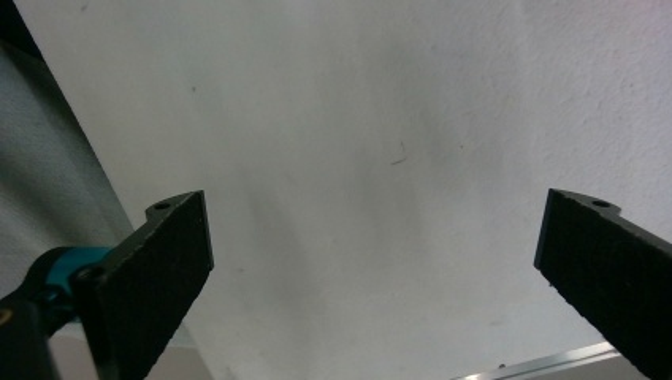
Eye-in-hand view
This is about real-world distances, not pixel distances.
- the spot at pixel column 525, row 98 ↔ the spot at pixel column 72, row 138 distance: 15.7 cm
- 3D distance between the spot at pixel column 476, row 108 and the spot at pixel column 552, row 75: 2.7 cm
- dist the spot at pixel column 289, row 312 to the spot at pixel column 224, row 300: 2.6 cm
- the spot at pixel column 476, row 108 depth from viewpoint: 11.5 cm
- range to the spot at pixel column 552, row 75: 11.3 cm
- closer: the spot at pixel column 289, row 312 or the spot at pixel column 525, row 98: the spot at pixel column 525, row 98
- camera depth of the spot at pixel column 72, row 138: 12.0 cm
